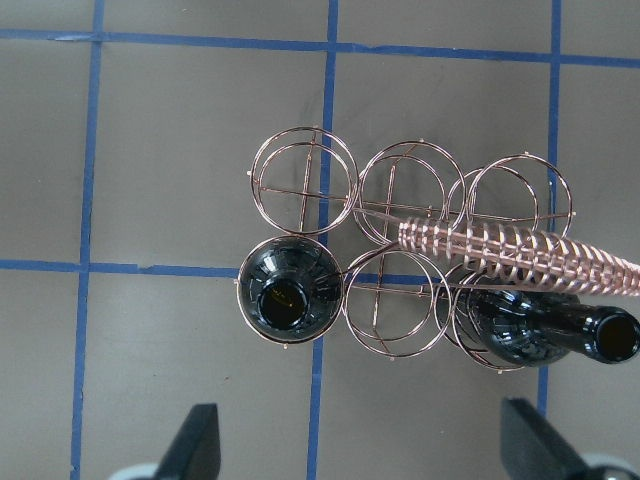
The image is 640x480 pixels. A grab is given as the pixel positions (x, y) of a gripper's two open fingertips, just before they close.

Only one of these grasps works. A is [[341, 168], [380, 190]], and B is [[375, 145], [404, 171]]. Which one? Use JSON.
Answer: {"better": "A", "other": "off_balance"}

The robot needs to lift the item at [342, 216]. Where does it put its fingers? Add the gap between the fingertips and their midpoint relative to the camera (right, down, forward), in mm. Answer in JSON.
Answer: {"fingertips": [[347, 183], [365, 193]], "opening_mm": 21, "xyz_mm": [30, -49, 460]}

